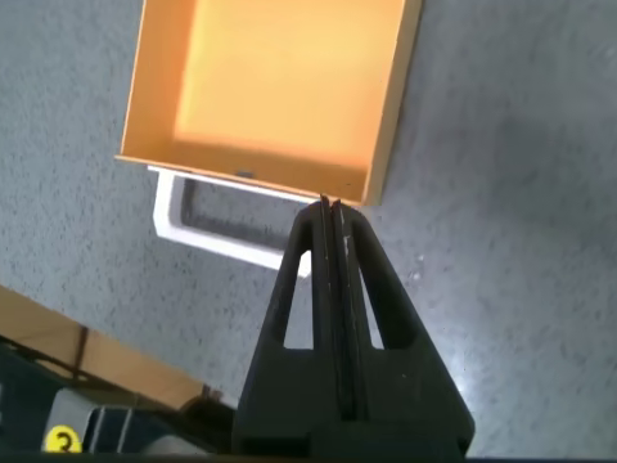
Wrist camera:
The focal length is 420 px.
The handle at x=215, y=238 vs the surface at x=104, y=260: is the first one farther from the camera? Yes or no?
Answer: No.
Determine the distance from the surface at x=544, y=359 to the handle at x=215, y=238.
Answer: 24.5 cm.
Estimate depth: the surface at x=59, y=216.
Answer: 41.7 cm.
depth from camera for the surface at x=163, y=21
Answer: 32.2 cm.
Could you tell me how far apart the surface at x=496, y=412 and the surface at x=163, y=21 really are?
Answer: 37.6 cm.
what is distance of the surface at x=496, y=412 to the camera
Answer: 28.4 cm.
